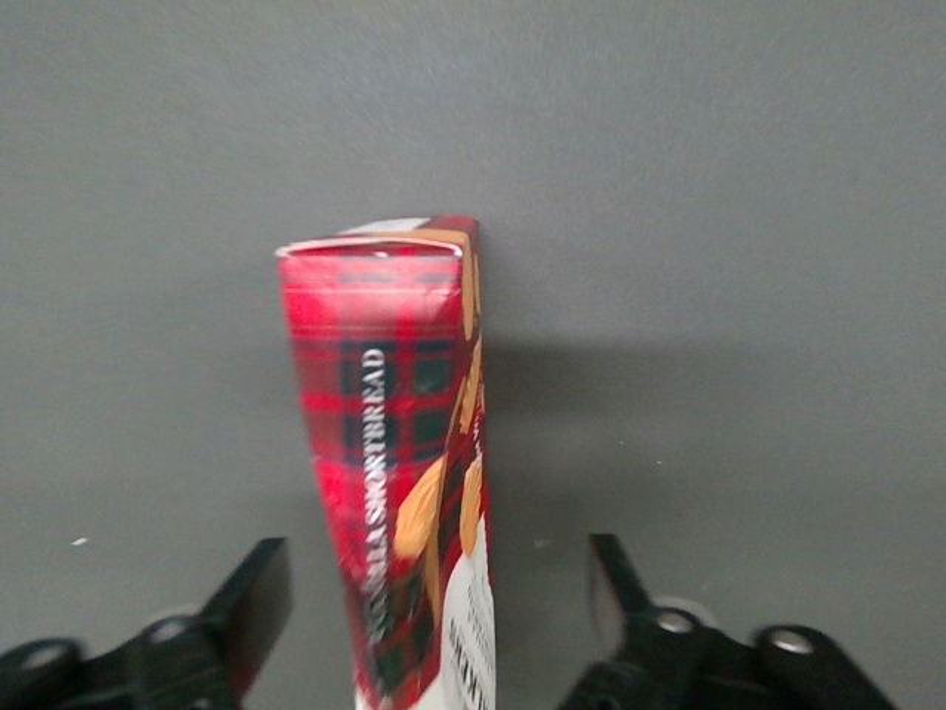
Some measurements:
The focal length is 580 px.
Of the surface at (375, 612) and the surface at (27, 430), the surface at (375, 612) is higher.
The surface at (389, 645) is 4.3 inches above the work surface.
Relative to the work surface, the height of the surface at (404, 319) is 4.0 inches.
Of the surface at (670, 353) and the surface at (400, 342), the surface at (670, 353) is lower.
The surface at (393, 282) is 4.0 inches above the work surface.
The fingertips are 3.5 inches off the work surface.
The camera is 9.1 inches above the work surface.
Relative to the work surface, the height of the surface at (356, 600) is 4.2 inches.
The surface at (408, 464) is 4.1 inches above the work surface.
